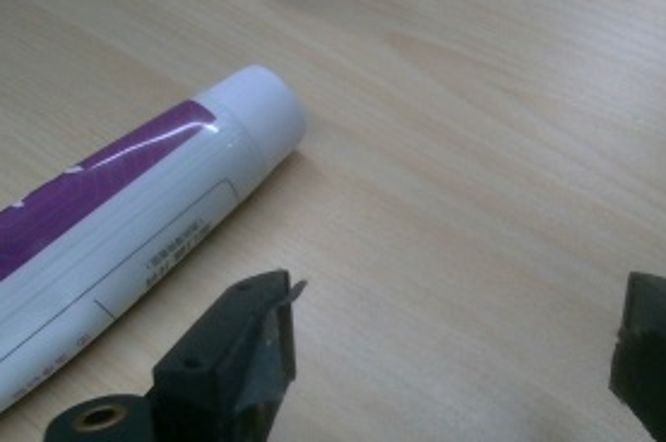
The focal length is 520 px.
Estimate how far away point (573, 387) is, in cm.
13.3
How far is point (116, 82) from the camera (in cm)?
18.8
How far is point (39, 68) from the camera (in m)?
0.192
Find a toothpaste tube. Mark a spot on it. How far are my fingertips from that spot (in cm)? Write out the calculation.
Where the fingertips would meet: at (449, 299), depth: about 11.2 cm
Toothpaste tube: at (20, 291), depth: about 11.8 cm
Forward = object depth - fingertip depth = 11.8 - 11.2 = 0.6 cm
Right of the fingertips: about -9.7 cm
Down from the fingertips: about -0.1 cm
Distance = sqrt(forward^2 + right^2 + down^2) = sqrt(0.6^2 + (-9.7)^2 + (-0.1)^2) = 9.7 cm
